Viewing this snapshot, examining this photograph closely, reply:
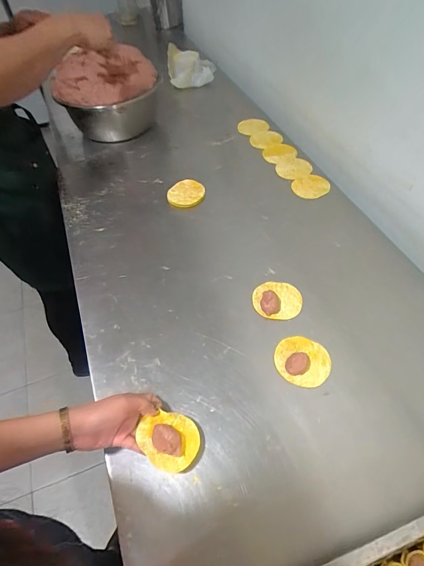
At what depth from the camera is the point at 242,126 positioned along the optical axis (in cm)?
91.7

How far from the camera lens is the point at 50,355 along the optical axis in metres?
1.645

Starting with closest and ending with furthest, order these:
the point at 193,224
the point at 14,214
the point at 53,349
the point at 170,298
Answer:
the point at 170,298, the point at 193,224, the point at 14,214, the point at 53,349

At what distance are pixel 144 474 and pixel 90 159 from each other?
0.741 m

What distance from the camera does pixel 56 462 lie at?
45.36 inches

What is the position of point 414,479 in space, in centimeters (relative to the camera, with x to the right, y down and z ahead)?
(26.4, 25.6, 44.5)

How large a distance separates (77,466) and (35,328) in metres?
0.748

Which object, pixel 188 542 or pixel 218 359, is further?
pixel 218 359

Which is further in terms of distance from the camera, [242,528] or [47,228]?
[47,228]

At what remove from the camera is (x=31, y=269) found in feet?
3.037

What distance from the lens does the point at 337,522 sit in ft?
1.349

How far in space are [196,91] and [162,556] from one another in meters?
1.079

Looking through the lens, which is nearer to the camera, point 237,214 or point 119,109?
point 237,214

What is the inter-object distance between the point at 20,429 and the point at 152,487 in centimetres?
18.0

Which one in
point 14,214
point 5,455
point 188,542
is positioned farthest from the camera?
point 14,214

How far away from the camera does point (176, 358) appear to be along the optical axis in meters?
0.552

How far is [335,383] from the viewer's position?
51.2 centimetres

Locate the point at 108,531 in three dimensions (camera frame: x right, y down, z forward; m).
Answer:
(-0.308, 0.739, 1.014)

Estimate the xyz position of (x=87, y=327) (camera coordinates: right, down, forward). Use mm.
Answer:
(-214, 77, 587)

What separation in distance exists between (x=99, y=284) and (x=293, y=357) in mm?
373

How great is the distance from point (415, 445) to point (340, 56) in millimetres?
688

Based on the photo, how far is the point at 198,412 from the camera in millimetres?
493

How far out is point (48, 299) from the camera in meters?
1.020
